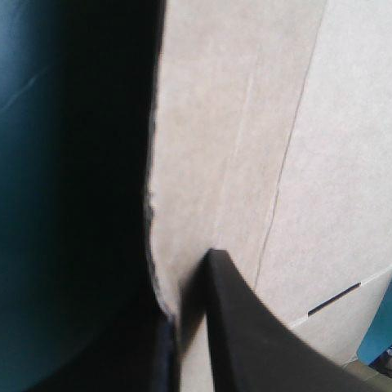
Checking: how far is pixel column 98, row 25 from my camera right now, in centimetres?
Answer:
8.7 cm
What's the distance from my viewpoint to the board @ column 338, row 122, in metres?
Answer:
0.157 m
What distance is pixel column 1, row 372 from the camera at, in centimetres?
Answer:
11.2 cm
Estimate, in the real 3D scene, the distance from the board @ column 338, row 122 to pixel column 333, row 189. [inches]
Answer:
1.4 in
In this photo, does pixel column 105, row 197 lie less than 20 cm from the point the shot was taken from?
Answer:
yes
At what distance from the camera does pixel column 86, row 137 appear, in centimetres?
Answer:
9.7 cm
